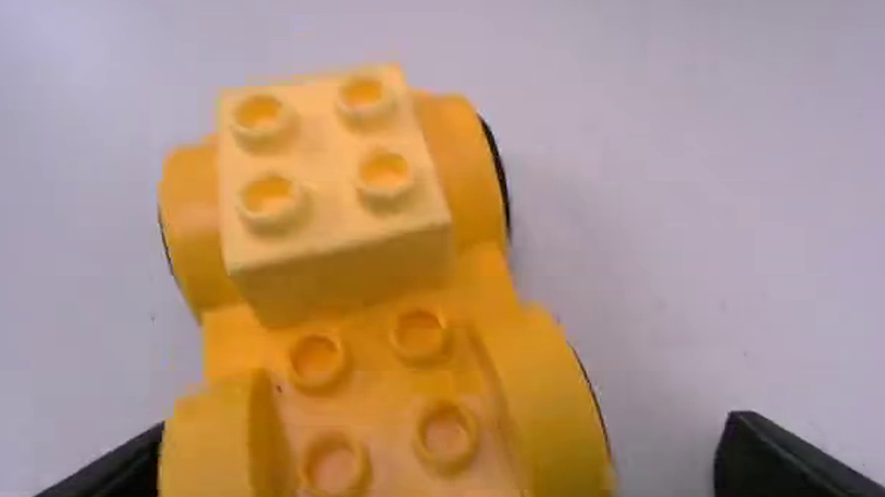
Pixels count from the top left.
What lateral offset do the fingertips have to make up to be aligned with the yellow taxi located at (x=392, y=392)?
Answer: 0.4 inches left
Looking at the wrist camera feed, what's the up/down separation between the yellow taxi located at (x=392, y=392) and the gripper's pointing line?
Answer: 0.6 inches up
